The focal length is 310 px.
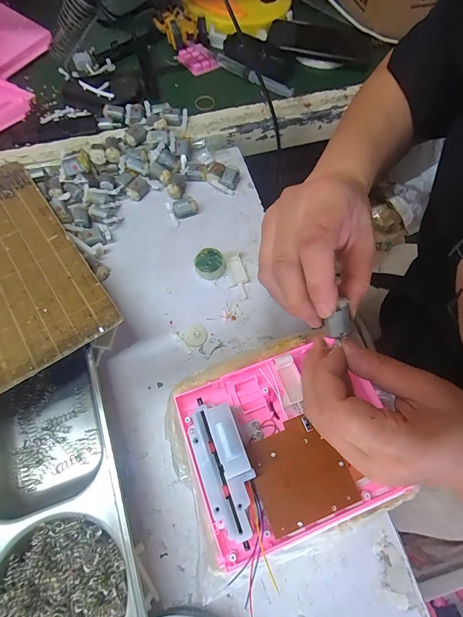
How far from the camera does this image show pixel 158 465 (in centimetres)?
27.8

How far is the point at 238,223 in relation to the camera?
0.393 meters

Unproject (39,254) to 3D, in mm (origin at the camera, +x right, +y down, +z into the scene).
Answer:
(-198, -54, 334)

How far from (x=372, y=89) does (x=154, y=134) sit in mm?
259

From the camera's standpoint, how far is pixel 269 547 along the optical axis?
0.708 ft

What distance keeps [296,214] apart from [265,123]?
320 mm

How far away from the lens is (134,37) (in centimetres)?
54.5

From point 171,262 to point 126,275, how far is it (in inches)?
2.08

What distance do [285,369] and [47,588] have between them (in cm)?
23.1

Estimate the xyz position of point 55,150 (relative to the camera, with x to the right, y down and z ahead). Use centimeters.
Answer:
(-22.9, -20.4, 42.7)

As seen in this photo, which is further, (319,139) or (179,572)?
(319,139)

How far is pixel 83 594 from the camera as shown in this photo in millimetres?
208

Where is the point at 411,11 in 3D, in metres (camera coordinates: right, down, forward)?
(0.287, -0.469, 0.510)

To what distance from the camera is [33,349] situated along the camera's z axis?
26.7 centimetres

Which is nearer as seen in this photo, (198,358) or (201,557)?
(201,557)

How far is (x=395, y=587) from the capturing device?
234 millimetres

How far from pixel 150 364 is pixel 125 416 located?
0.054 meters

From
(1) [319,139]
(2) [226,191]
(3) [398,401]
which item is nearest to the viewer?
(3) [398,401]

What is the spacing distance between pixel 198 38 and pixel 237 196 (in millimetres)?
325

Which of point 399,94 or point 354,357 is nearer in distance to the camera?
point 354,357

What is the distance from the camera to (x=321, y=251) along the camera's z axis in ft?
0.581

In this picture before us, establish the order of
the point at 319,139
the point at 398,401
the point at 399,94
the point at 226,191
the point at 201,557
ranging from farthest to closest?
the point at 319,139 > the point at 226,191 > the point at 399,94 > the point at 201,557 > the point at 398,401

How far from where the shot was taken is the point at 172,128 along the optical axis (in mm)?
441
